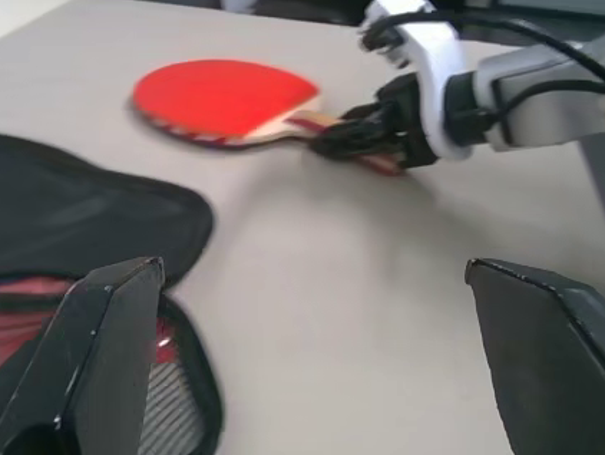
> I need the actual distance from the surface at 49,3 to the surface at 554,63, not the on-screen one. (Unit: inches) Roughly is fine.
27 inches
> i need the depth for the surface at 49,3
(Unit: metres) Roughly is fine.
0.74 metres
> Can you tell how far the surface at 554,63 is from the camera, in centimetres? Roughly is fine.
34 centimetres
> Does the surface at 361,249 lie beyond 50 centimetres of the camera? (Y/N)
N
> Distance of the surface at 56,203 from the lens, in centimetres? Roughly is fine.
39 centimetres
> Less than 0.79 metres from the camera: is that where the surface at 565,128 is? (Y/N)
Y
